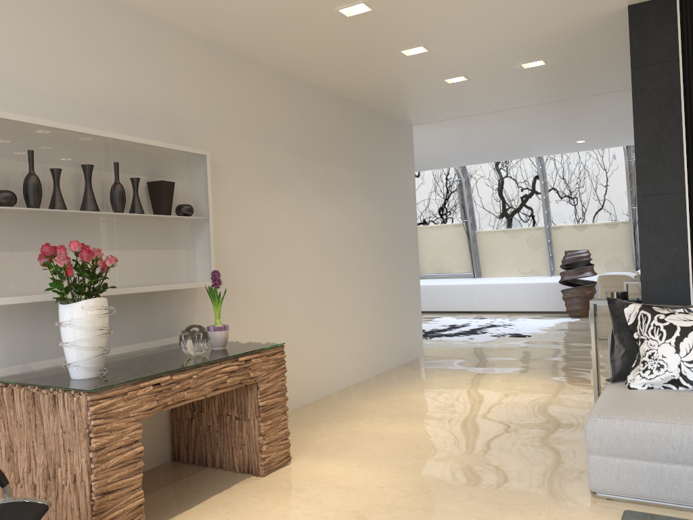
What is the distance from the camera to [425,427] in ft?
14.4

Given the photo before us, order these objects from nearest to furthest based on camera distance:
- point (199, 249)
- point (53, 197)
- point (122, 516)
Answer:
point (122, 516), point (53, 197), point (199, 249)

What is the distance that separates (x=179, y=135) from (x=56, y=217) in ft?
4.04

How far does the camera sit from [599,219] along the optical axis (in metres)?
11.5

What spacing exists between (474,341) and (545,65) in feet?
14.0

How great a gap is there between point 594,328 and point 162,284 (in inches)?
119

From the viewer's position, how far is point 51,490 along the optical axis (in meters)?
2.66

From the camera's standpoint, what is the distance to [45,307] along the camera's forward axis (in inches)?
126

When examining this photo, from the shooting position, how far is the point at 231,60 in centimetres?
459

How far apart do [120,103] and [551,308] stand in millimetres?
9904

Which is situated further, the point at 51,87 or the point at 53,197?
the point at 51,87

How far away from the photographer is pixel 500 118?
24.3 feet

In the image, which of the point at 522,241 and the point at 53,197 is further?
the point at 522,241

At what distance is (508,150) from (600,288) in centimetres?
262

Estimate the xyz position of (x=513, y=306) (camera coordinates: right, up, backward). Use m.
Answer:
(3.37, -0.94, -12.12)

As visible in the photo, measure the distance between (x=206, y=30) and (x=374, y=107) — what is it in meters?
2.68

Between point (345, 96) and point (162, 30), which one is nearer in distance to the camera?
point (162, 30)

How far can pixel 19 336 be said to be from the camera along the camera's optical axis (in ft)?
10.1

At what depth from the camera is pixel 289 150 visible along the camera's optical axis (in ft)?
17.1

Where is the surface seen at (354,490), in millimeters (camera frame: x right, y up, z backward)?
(46, -1249, -3252)

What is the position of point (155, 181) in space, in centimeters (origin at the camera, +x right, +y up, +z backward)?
(-117, 48, -367)

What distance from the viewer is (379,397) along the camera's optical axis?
539cm

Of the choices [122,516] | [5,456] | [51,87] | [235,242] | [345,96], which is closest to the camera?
[122,516]
